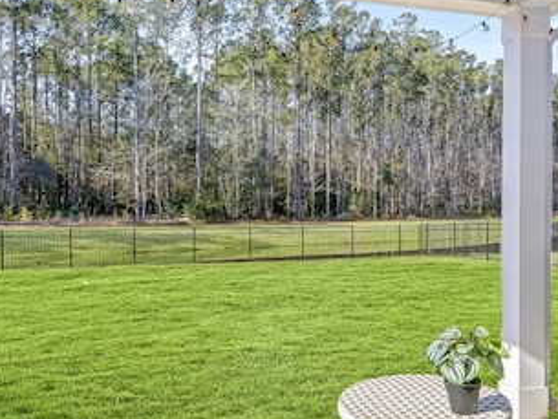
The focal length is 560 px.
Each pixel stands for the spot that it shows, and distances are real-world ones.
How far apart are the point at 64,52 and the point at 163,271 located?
69.2 inches

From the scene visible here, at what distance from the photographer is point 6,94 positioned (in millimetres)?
4044

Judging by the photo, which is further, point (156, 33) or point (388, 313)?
point (388, 313)

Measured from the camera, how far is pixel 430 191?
187 inches

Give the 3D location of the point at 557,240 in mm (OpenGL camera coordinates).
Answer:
(2822, -318, -5507)

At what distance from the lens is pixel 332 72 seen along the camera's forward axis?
14.7 feet

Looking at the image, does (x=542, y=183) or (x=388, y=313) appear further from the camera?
(x=388, y=313)

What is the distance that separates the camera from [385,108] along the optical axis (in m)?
4.59

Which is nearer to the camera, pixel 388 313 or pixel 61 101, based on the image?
pixel 61 101

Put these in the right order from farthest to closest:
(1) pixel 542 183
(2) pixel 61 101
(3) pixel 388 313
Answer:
(3) pixel 388 313, (2) pixel 61 101, (1) pixel 542 183

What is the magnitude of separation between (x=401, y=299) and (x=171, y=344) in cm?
218

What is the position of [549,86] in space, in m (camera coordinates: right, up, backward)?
(1.49, 0.67, -3.02)

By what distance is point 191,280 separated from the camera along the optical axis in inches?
184

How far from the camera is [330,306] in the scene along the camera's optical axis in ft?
16.5

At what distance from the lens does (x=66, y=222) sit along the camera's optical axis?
4153mm

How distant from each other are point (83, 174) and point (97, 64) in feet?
2.65

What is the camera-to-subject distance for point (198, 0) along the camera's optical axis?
4.27 m

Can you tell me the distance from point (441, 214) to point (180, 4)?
2.73 meters

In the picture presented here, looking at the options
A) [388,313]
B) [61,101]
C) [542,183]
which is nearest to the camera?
[542,183]

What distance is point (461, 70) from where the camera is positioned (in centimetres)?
473

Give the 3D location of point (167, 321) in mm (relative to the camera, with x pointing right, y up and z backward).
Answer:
(-907, -922, -4633)

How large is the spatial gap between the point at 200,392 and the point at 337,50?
2784 mm

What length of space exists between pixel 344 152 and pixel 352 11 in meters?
1.10
